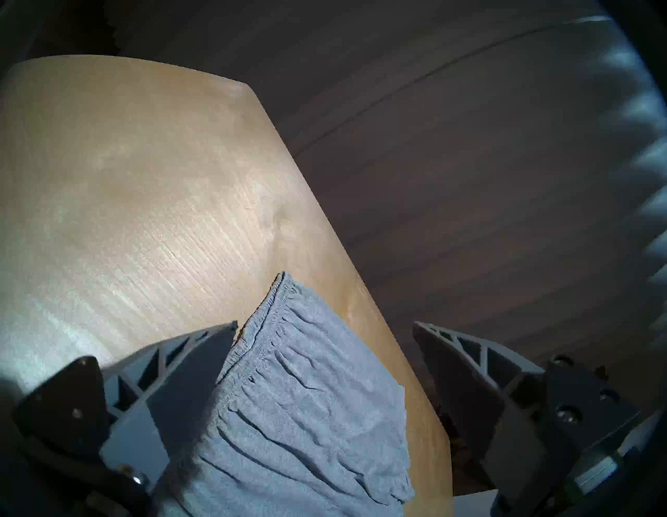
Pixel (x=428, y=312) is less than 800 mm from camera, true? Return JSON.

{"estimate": false}

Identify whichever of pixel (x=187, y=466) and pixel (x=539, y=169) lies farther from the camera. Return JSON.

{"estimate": "pixel (x=539, y=169)"}

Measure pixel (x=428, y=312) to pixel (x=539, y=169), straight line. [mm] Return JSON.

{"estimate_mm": 771}

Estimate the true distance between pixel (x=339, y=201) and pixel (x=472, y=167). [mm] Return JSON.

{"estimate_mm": 532}

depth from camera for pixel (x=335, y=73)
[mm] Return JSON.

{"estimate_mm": 859}

